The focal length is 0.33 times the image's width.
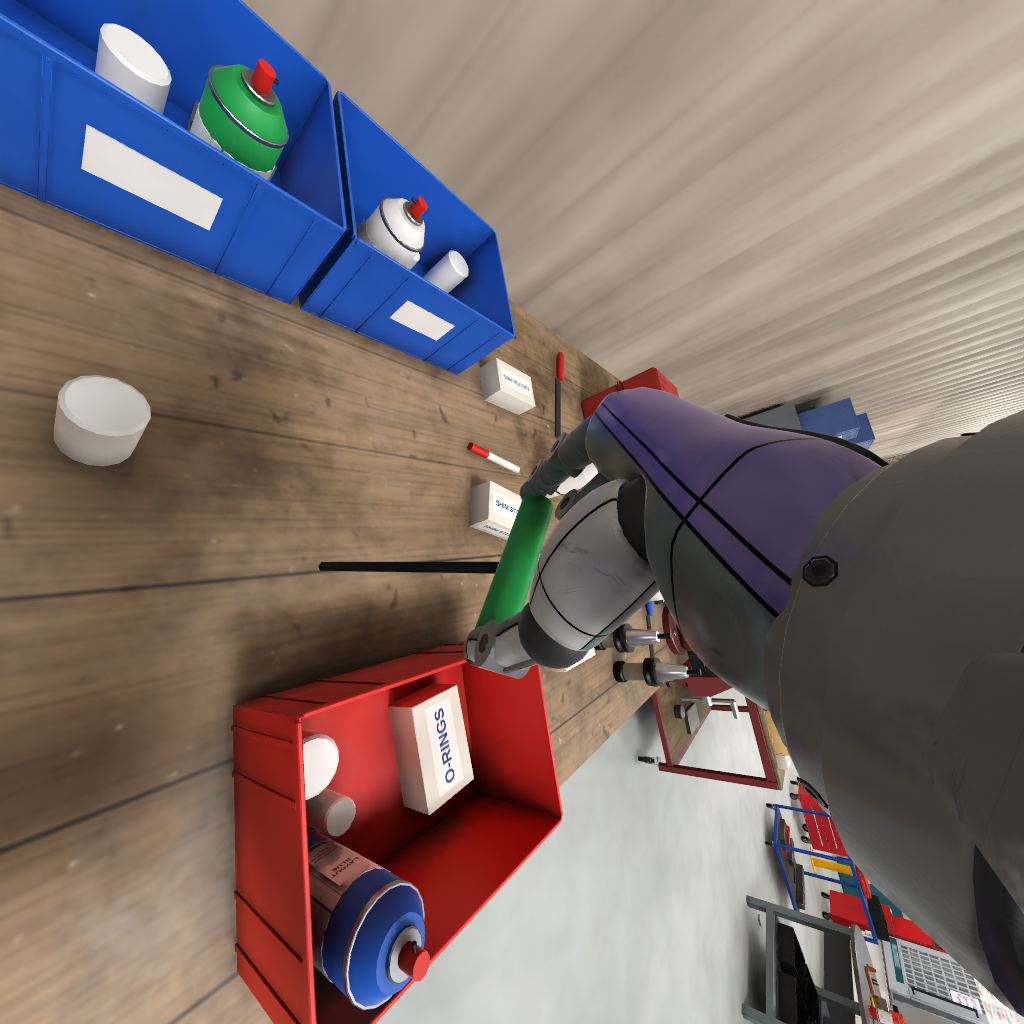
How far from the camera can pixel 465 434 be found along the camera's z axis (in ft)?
2.426

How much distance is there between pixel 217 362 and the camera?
437mm

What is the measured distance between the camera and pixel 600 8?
0.675 meters

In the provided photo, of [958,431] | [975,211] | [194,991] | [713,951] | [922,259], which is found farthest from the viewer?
[958,431]

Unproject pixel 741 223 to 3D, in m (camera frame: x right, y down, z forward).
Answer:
(0.704, -0.886, 1.186)

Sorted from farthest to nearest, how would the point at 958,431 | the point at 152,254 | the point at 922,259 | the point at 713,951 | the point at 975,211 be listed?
the point at 958,431 > the point at 713,951 > the point at 922,259 > the point at 975,211 > the point at 152,254

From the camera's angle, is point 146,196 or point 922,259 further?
point 922,259

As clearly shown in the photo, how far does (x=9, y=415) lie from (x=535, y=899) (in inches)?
92.93

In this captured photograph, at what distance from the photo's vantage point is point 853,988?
4.691 meters

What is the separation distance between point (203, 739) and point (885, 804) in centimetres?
48.2

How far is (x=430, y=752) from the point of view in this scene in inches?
18.25

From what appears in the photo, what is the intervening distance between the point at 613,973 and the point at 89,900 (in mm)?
2847

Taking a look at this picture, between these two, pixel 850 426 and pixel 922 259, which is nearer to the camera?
pixel 922 259

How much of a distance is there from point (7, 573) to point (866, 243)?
7.199 feet

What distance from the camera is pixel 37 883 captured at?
26.9 centimetres

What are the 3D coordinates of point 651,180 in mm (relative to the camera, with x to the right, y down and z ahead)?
(361, -859, 1001)

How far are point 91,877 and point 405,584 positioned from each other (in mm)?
355

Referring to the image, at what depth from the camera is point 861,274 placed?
1.534 meters

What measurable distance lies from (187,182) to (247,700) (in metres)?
0.497

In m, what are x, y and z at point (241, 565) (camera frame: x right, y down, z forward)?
(-0.286, 0.056, 0.408)

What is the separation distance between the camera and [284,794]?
11.53 inches

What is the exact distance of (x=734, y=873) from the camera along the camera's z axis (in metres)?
3.568

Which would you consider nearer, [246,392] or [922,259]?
[246,392]
